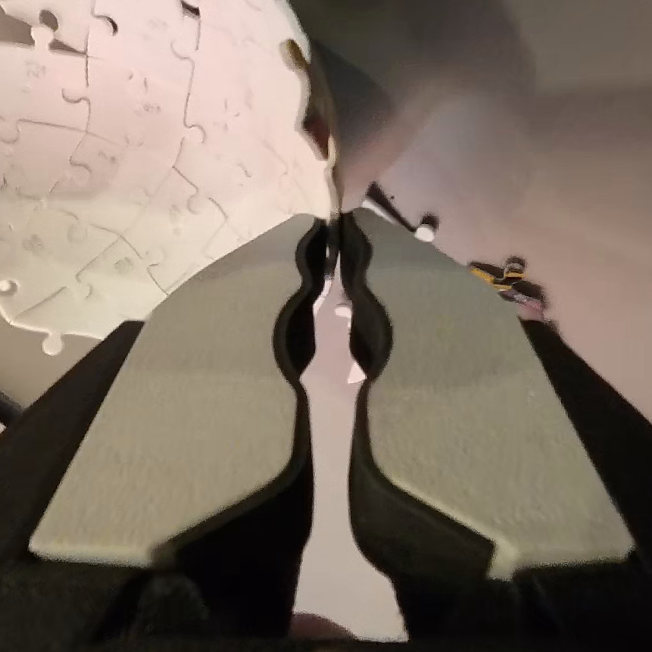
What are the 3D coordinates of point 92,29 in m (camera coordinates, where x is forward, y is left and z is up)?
(0.155, 0.062, 0.080)

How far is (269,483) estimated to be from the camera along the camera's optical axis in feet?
0.236

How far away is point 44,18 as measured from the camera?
6.08 inches

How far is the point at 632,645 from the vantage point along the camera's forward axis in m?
0.058

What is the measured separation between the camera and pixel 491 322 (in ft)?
0.309

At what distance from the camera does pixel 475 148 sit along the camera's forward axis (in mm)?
159

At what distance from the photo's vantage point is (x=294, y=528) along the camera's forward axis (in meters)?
0.076

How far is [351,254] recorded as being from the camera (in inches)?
4.50

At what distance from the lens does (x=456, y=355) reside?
89 mm

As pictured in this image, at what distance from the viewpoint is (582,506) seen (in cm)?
6.9
